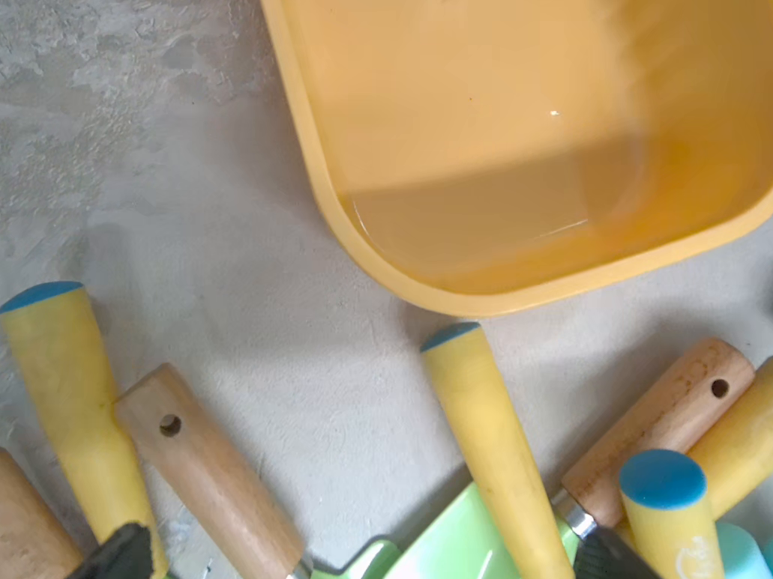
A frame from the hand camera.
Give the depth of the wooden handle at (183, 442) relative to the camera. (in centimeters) 16.4 centimeters
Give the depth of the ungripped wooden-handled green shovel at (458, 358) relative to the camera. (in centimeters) 17.8 centimeters
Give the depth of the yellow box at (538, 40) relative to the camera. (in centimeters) 21.5 centimeters
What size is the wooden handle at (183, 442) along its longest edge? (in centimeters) 7.9 centimeters
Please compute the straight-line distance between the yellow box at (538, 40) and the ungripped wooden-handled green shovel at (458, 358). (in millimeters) 133 millimeters
